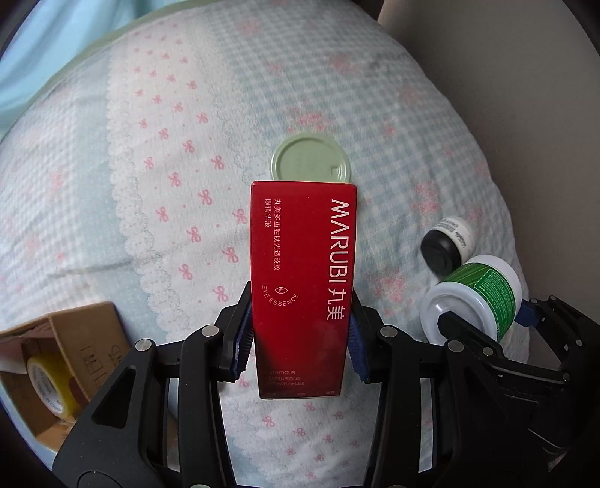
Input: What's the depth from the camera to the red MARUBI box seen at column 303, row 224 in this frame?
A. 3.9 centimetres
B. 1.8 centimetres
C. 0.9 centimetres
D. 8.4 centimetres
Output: D. 8.4 centimetres
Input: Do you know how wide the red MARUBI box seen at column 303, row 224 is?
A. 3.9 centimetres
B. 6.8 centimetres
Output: A. 3.9 centimetres
